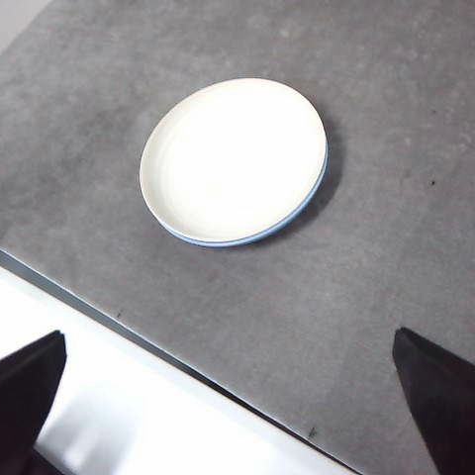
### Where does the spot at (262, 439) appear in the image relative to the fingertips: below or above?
below

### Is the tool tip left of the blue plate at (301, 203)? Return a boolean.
true

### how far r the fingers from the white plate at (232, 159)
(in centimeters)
39.3 centimeters

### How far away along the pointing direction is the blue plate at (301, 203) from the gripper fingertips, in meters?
0.298 meters

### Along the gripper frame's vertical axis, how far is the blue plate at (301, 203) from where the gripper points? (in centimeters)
5.1 centimeters down

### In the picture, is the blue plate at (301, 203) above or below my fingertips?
above

